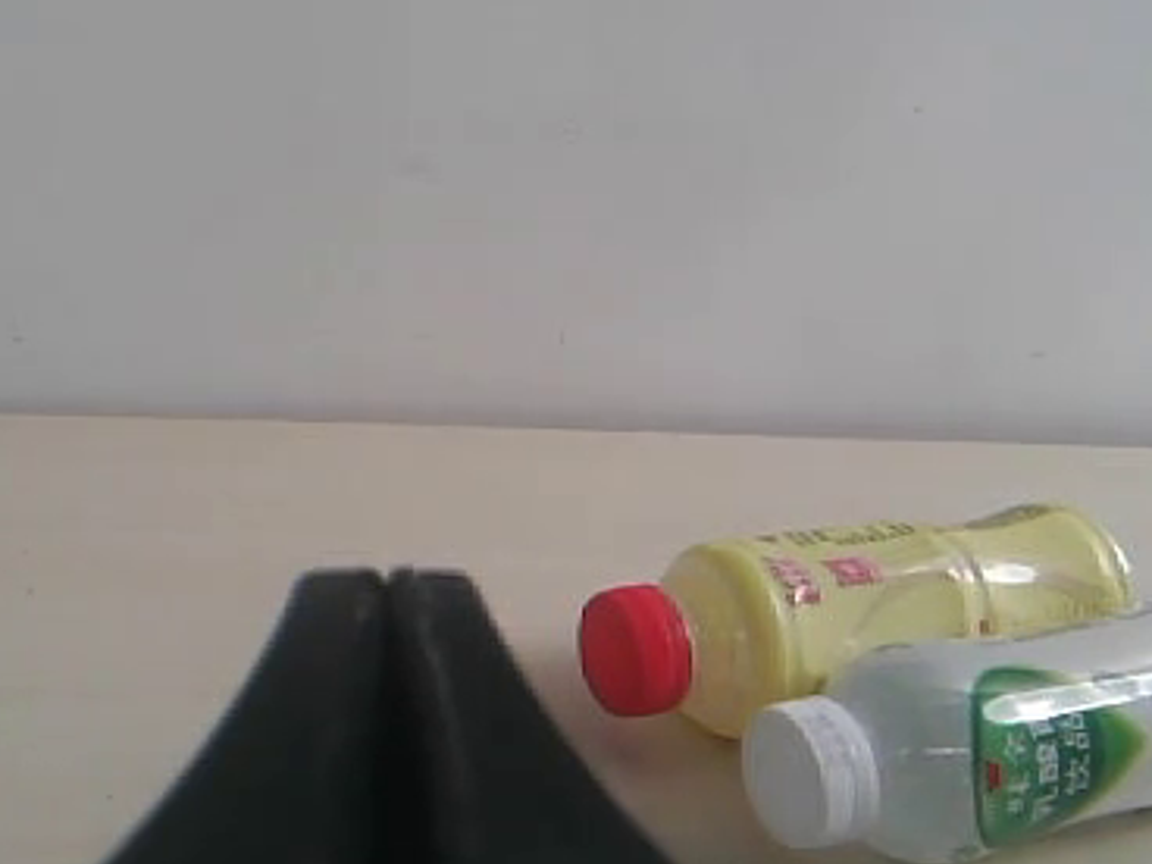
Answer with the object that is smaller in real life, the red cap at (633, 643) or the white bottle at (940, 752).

The red cap

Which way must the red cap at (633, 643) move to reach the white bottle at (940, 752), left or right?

Right

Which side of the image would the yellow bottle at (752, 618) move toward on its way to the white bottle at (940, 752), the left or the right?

Right

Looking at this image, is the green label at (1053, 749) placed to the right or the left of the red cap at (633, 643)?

Right

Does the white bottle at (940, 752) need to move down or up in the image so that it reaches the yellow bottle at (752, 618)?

Up

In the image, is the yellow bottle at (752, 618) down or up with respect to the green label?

Up

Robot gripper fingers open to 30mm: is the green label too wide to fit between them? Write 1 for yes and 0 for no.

1

